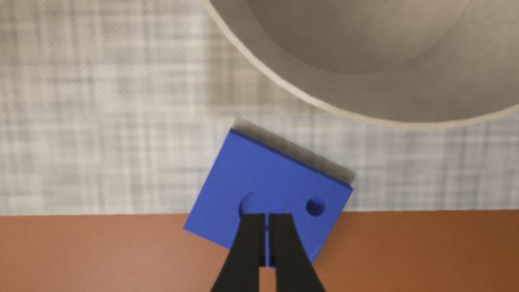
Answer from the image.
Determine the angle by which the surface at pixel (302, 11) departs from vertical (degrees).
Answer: 90
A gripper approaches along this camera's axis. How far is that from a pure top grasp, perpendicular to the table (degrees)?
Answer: 10
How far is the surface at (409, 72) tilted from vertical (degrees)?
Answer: 17
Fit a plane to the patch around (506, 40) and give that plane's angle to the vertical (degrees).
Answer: 11
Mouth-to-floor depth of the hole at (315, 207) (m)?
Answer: 0.006
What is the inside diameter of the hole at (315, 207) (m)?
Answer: 0.009
